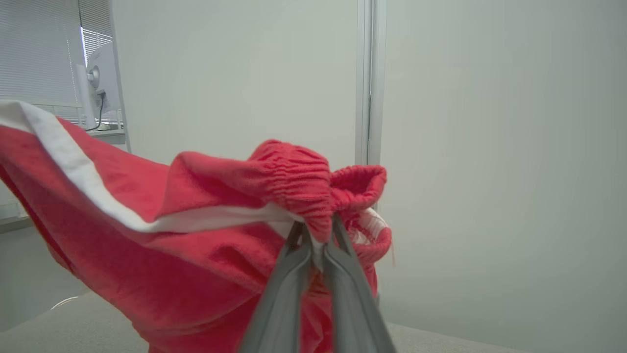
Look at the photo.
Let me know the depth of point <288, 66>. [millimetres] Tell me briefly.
Roughly 721 mm from the viewpoint.
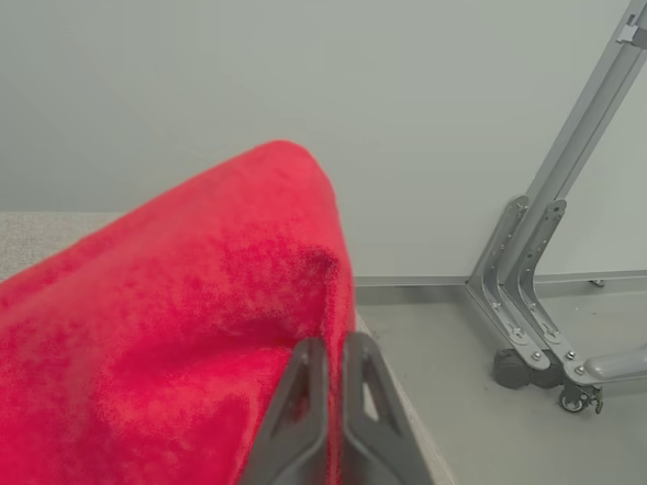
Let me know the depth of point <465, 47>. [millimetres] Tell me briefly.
Roughly 674 mm from the viewpoint.
